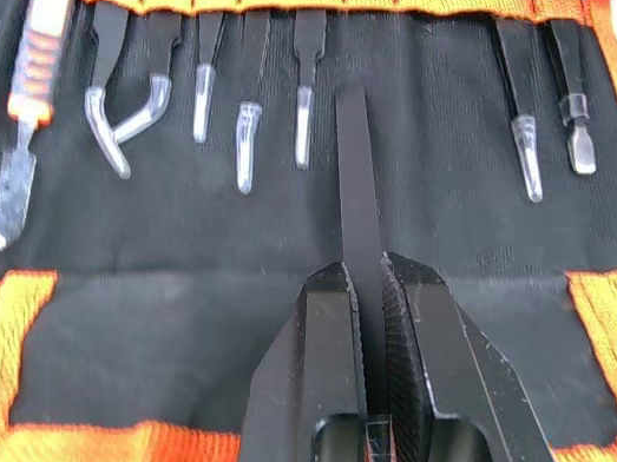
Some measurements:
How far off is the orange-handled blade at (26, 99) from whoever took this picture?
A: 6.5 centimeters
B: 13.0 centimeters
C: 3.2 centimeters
B
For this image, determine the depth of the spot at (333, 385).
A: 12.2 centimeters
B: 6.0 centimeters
B
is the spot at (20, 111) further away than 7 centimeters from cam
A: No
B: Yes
B
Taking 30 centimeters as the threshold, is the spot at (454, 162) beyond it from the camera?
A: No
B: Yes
A
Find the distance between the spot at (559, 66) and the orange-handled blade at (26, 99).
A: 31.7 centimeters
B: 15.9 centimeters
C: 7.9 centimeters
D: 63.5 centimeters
B
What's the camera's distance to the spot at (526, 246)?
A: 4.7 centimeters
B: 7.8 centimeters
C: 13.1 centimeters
C
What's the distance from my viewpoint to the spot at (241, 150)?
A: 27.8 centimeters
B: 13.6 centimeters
B
